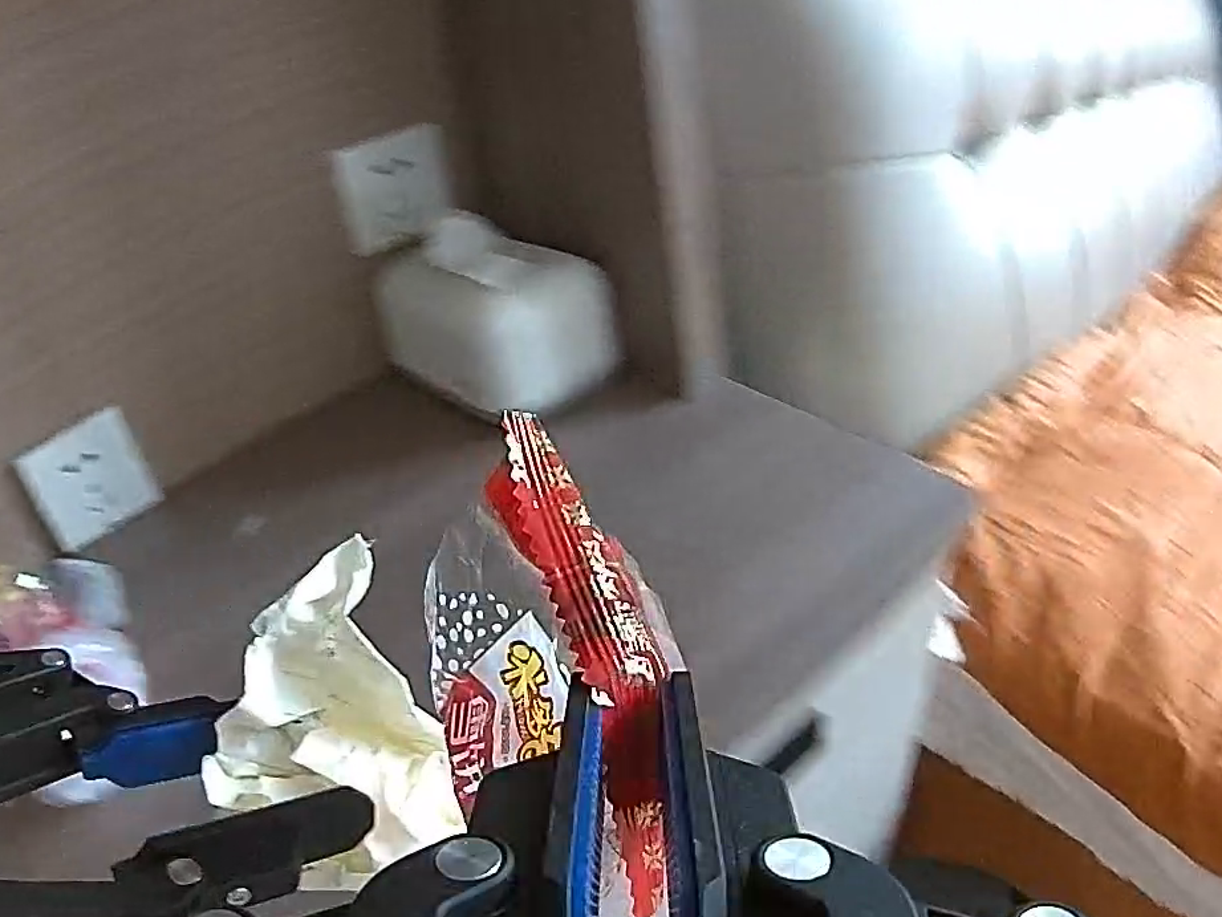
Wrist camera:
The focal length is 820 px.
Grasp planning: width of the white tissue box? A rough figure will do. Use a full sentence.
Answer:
Edge to edge, the white tissue box spans 12 centimetres.
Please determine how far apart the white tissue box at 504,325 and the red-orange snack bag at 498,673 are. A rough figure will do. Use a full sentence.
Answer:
As the crow flies, the white tissue box at 504,325 to the red-orange snack bag at 498,673 is 38 centimetres.
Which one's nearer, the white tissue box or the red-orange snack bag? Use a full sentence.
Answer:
Out of the white tissue box and the red-orange snack bag, closest to the camera is the red-orange snack bag.
